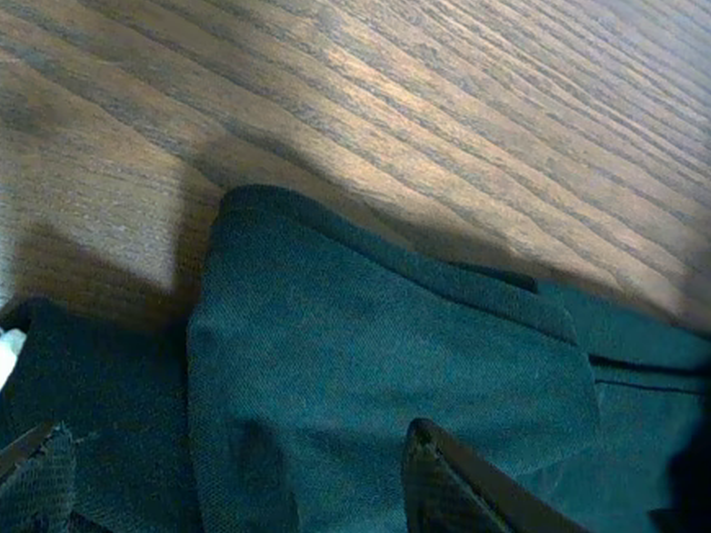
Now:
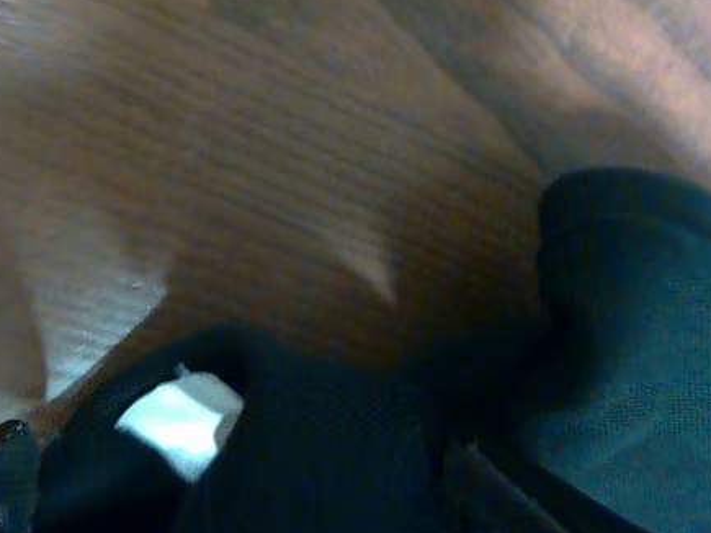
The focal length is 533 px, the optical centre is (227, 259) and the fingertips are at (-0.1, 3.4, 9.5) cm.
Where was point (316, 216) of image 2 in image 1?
[87, 236]
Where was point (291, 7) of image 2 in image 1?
[51, 117]
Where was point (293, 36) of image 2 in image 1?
[55, 133]
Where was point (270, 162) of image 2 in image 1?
[52, 206]
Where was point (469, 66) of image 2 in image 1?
[169, 139]
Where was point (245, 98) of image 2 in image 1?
[31, 170]
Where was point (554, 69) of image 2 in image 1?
[224, 137]
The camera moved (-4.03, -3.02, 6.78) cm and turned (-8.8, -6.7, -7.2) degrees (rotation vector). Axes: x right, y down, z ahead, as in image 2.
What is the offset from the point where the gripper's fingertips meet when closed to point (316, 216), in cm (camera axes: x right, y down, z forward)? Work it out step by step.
Match in image 1: (87, 236)
Lens distortion: small
Without the rotation = (87, 236) rotated by (8.8, 6.7, 7.2) degrees = (159, 141)
Parallax in x = 159 − 316 = -157 px
Pixels from centre = 159 − 227 = -68 px
Depth = (focal length × move right − pixels from centre × move ahead) / parallax = (533 × (-4.03) − (-68) × 6.78) / (-157) = (-2147.99 − (-461.04)) / (-157) = -1686.95 / (-157) = 10.7 cm
Right of the camera = (x − centre x) × depth / focal length = (316 − 227) × 10.7 / 533 = 1.8 cm
Down from the camera = (y − centre y) × depth / focal length = (216 − 259) × 10.7 / 533 = -0.9 cm
From the fingertips = (right, down, depth) − fingertips = (1.8, -0.9, 10.7) − (-0.1, 3.4, 9.5) = (1.9, -4.3, 1.2) cm
If I closed now, would that point be between the fingertips? no
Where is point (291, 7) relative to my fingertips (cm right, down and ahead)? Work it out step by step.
Match in image 1: (51, 117)
Lens distortion: small
Without the rotation = (51, 117) rotated by (8.8, 6.7, 7.2) degrees = (134, 13)
Parallax in x = 134 − 291 = -157 px
Pixels from centre = 134 − 227 = -93 px
Depth = (focal length × move right − pixels from centre × move ahead) / parallax = (533 × (-4.03) − (-93) × 6.78) / (-157) = (-2147.99 − (-630.54)) / (-157) = -1517.45 / (-157) = 9.7 cm
Right of the camera = (x − centre x) × depth / focal length = (291 − 227) × 9.7 / 533 = 1.2 cm
Down from the camera = (y − centre y) × depth / focal length = (7 − 259) × 9.7 / 533 = -4.6 cm
From the fingertips = (right, down, depth) − fingertips = (1.2, -4.6, 9.7) − (-0.1, 3.4, 9.5) = (1.3, -8.0, 0.2) cm
If I closed now, would that point be between the fingertips? no
